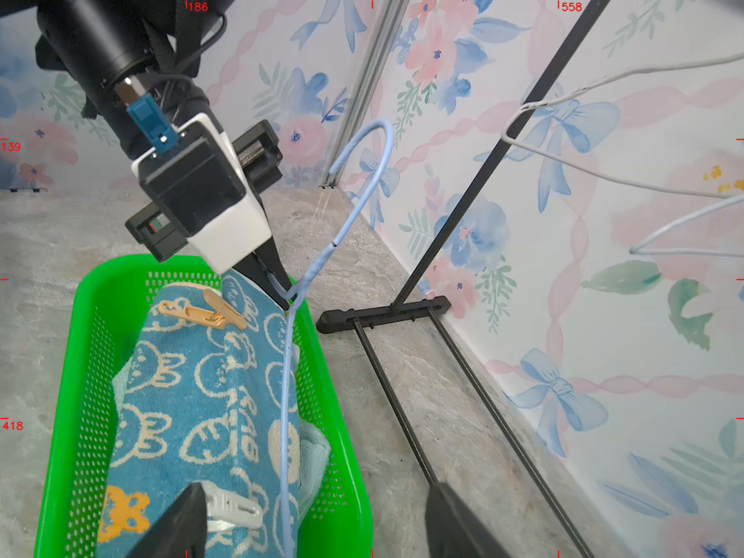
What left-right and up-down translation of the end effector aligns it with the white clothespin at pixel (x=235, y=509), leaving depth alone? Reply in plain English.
Centering the claw on the white clothespin at pixel (x=235, y=509) means moving it 6.4 centimeters left and 13.9 centimeters down.
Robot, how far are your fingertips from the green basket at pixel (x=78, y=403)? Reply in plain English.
Measured from the fingertips, the green basket at pixel (x=78, y=403) is 31.0 centimeters away.
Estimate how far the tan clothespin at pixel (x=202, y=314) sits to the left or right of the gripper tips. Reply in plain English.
I need to move sideways to line up with the tan clothespin at pixel (x=202, y=314), and the move is 13.2 centimeters left.
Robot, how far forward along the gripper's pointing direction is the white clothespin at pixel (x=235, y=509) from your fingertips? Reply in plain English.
In the pointing direction, the distance still to close between the jaws and the white clothespin at pixel (x=235, y=509) is 9.4 centimeters.
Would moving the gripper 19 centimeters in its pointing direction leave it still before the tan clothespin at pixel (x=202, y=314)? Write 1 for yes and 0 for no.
1
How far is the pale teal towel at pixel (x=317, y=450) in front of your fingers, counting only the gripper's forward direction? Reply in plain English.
The approach-axis offset between the TCP and the pale teal towel at pixel (x=317, y=450) is 19.2 centimeters.
